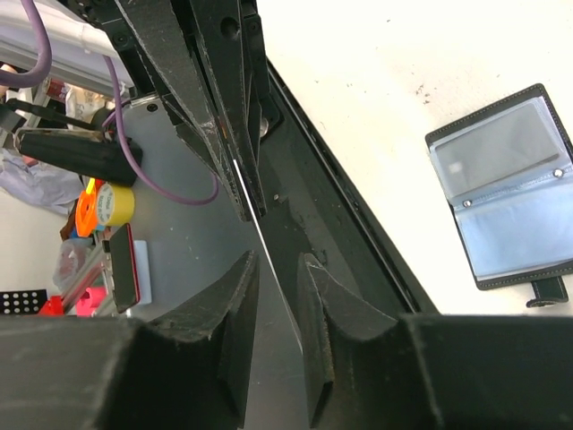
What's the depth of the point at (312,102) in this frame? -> roughly 45.6 centimeters
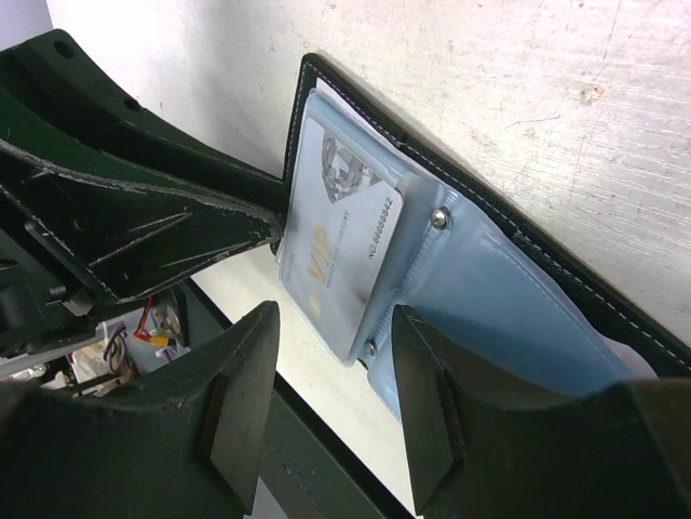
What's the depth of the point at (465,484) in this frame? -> roughly 6.9 centimeters
